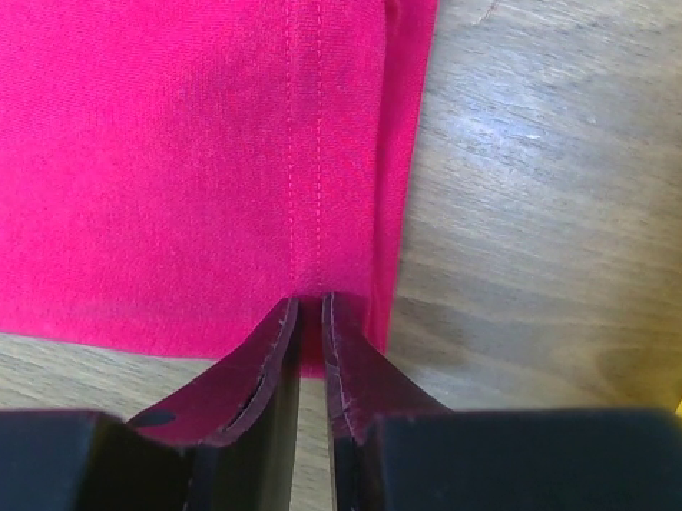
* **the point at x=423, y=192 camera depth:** 14 cm
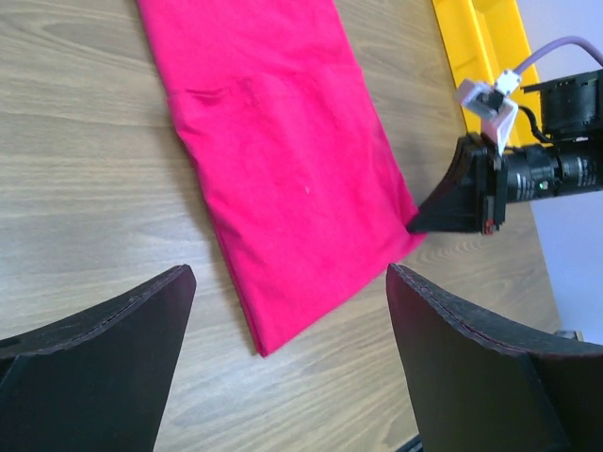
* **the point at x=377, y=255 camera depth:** 39 cm
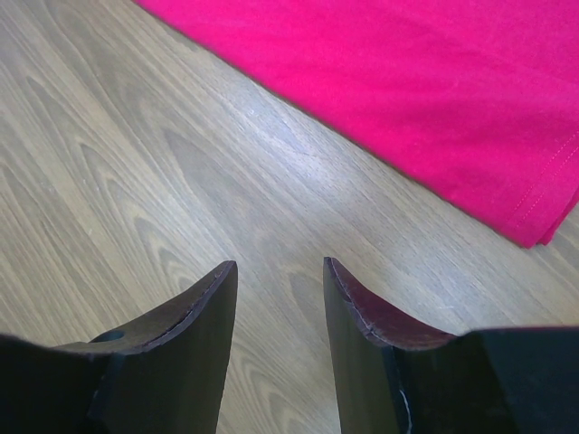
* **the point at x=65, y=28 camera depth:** 33 cm
